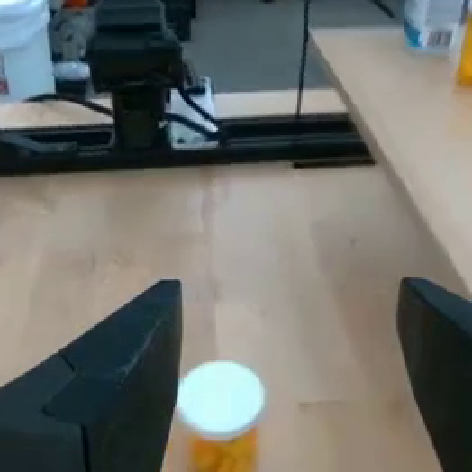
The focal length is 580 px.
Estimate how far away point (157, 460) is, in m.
0.09
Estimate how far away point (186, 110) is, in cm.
65.4
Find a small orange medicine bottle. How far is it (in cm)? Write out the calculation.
Location: (220, 402)
Opposite edges: (188, 429), (256, 429)
Size in pixels = 256 − 188 = 68 px
True size ≈ 3.4 cm
Depth = focal length × true size ÷ size in pixels = 580 × 3.4 ÷ 68 = 29.0 cm
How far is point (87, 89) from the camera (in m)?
2.70
